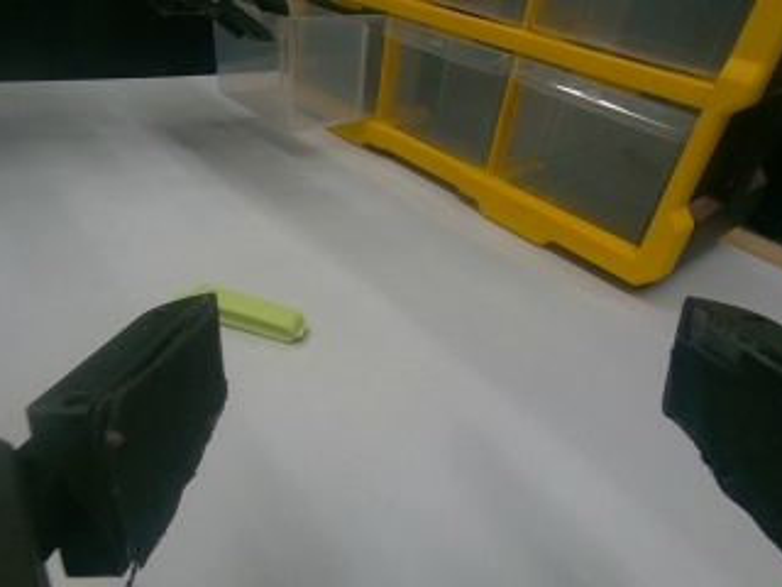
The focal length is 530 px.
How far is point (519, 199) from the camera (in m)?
0.35
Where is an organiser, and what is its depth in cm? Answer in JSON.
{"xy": [445, 77], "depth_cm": 38.0}
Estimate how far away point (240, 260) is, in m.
0.29
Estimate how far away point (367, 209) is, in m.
0.36
